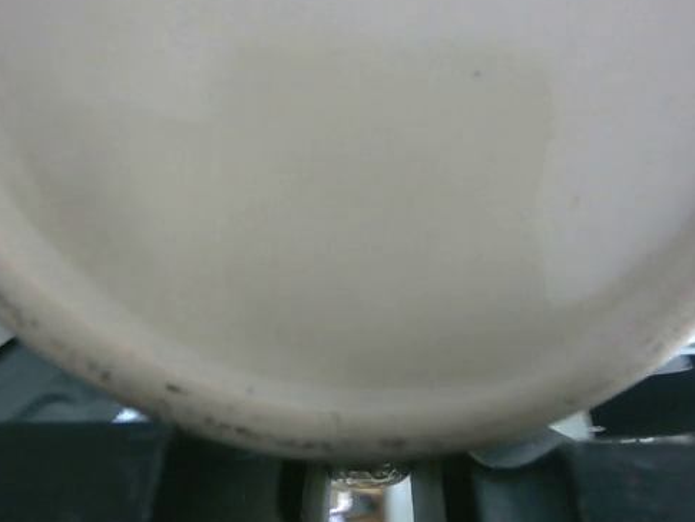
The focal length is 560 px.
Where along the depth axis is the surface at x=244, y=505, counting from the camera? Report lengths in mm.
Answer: About 33 millimeters
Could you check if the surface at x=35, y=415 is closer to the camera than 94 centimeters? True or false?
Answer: True
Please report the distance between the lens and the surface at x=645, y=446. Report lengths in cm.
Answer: About 3.2 centimeters
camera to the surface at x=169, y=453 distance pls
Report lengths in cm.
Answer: About 3.3 centimeters
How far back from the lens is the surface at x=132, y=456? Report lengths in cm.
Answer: About 3.3 centimeters
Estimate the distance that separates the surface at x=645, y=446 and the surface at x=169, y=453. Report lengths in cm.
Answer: About 2.8 centimeters
